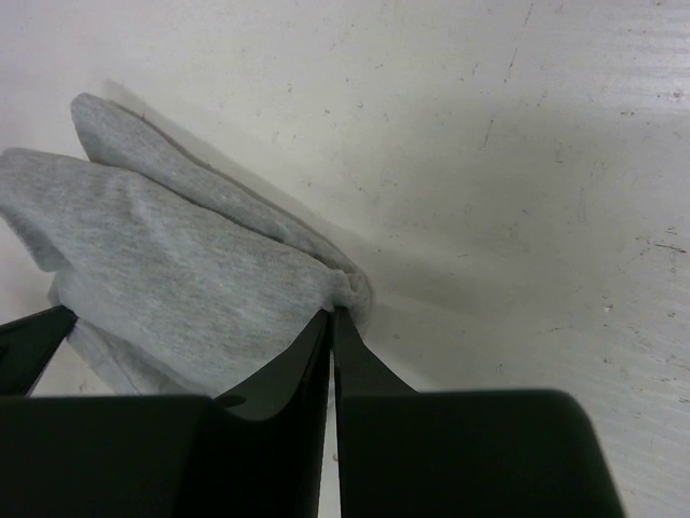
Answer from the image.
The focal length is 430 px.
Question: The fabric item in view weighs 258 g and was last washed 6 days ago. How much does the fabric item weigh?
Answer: It weighs 258 g.

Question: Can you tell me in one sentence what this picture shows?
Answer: A dark gripper is at a folded piece of grey fabric lying on a pale, scuffed surface.

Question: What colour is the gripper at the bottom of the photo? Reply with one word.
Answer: Black

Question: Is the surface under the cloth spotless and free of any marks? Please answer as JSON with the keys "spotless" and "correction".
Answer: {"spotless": false, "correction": "The surface has scratches and small dark marks on it."}

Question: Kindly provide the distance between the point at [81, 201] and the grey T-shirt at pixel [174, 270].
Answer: They're about 5.5 cm apart.

